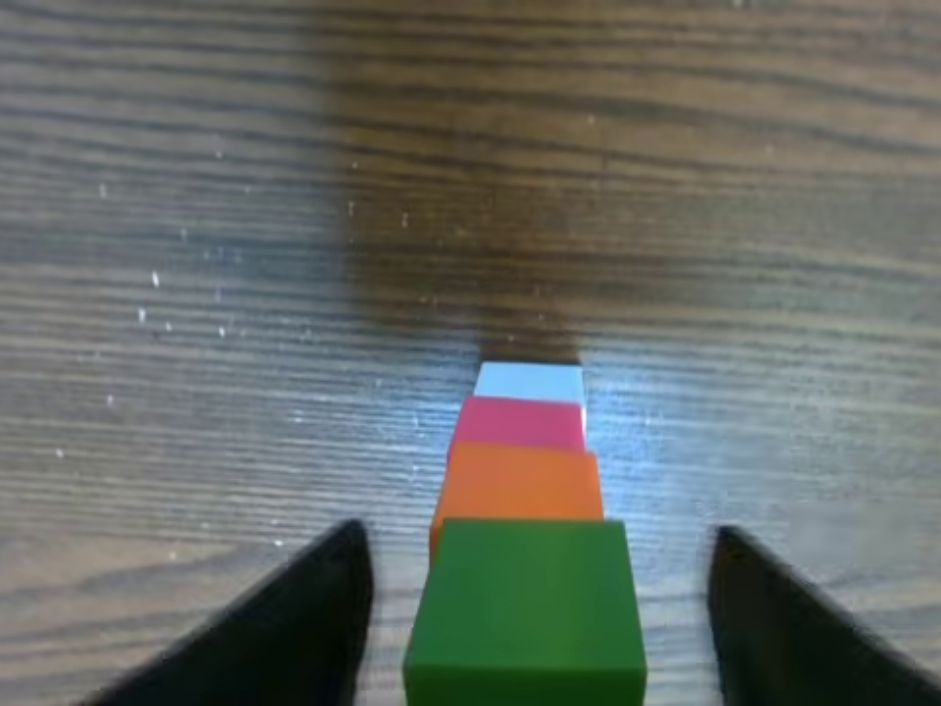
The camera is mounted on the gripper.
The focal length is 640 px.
**Question:** Tool tip moves 0.8 inches along its heading. Still short of the orange cube at pixel (524, 483) afterwards? Yes or no?
**Answer:** no

**Question:** You're looking through the wrist camera. How would you move to aim straight at the orange cube at pixel (524, 483)?
**Answer:** left by 0.1 inches / up by 0.3 inches

**Question:** Please report the distance between the fingertips and the green cube at pixel (524, 597).
**Answer:** approx. 0.9 inches

